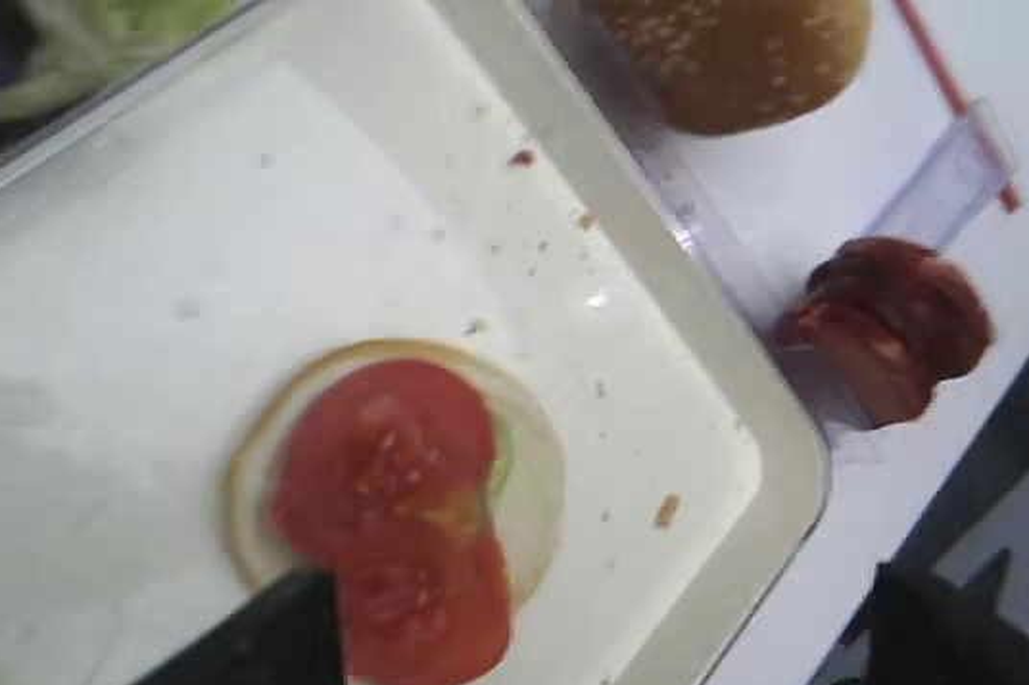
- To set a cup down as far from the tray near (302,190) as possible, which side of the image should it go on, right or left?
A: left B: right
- B: right
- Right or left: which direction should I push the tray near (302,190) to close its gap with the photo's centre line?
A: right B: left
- A: right
